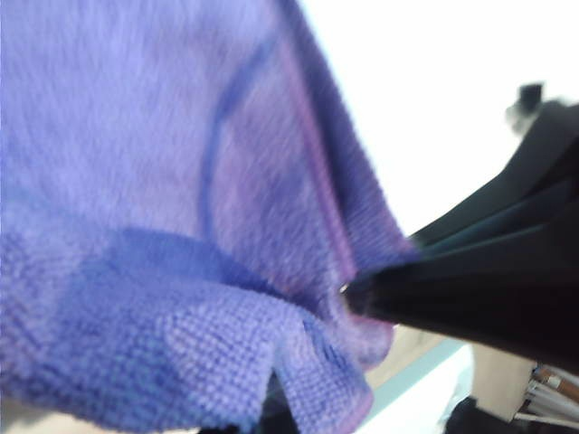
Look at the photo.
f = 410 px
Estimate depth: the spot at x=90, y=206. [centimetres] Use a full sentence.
Along the camera's viewing axis, the spot at x=90, y=206 is 11.6cm out.

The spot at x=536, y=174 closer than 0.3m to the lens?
yes

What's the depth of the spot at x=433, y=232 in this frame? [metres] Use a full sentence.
The camera is separated from the spot at x=433, y=232 by 0.123m.

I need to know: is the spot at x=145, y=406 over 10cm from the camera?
no

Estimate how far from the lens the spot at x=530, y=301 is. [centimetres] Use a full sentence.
From the lens, the spot at x=530, y=301 is about 11.4cm away.

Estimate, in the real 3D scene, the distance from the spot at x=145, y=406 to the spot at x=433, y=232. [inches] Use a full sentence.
The 3D distance between the spot at x=145, y=406 and the spot at x=433, y=232 comes to 3.5in.

